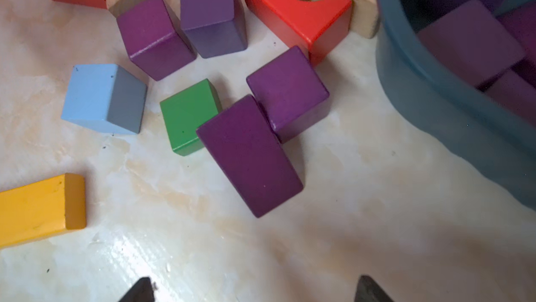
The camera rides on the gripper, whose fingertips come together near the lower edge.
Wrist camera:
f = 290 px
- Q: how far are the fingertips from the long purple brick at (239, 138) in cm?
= 5.9
